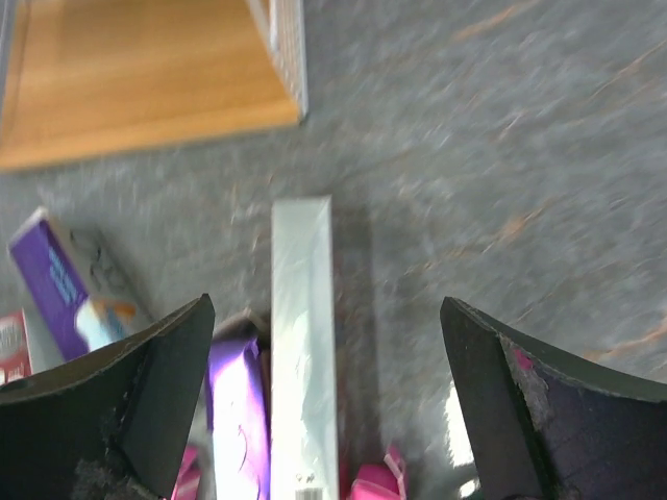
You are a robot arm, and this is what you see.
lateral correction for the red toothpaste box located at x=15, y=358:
Left.
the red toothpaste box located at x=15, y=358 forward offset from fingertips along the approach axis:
0.05 m.
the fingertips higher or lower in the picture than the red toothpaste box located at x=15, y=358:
Higher.
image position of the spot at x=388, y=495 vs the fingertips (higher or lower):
Lower.
